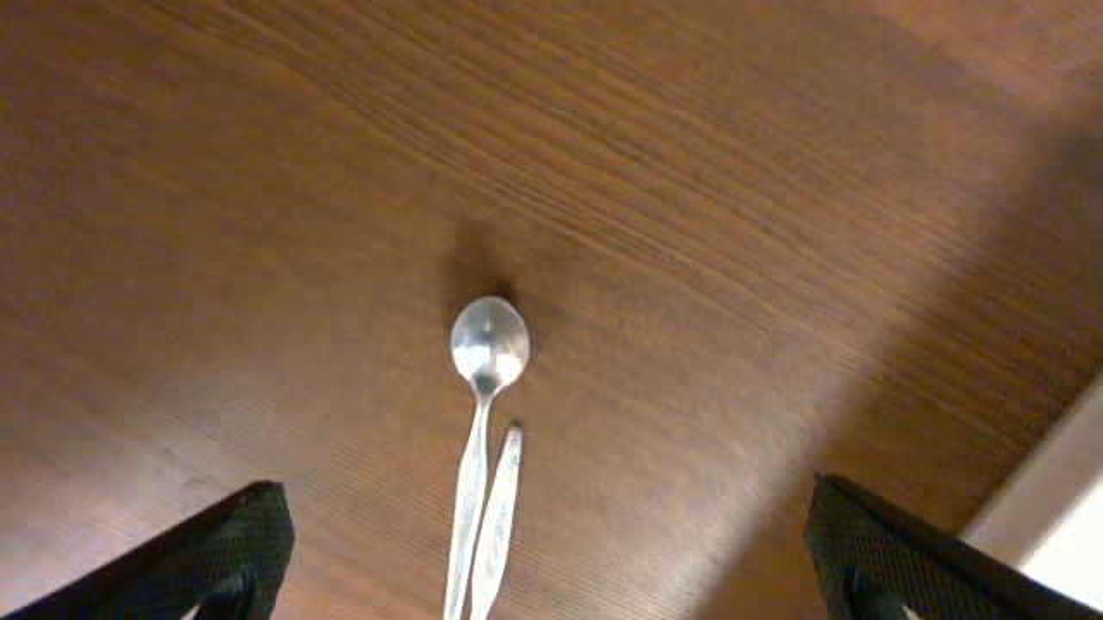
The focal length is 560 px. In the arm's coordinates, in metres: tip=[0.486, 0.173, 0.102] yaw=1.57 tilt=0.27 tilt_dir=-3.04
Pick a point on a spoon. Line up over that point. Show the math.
Spoon: at (488, 329)
Spot straight below the gripper: (559, 347)
Gap right in the picture ≈ -0.025 m
Gap up in the picture ≈ 0.008 m
Picture right, in the arm's axes = (cos(yaw), sin(yaw)) = (cos(1.57), sin(1.57)) = (0.001, 1.000)
Picture up, in the arm's axes = (-sin(yaw), cos(yaw)) = (-1.000, 0.001)
Move = gap right × picture right + gap up × picture up = -0.025 × (0.001, 1.000) + 0.008 × (-1.000, 0.001) = (-0.008, -0.025) m
Target = tip + move = (0.486, 0.173) + (-0.008, -0.025) = (0.478, 0.148) m
Length of the move = √((-0.008)² + (-0.025)²) = 0.026 m
Lined up before the move (within 0.02 m)? 0.026 ≥ 0.02, so no
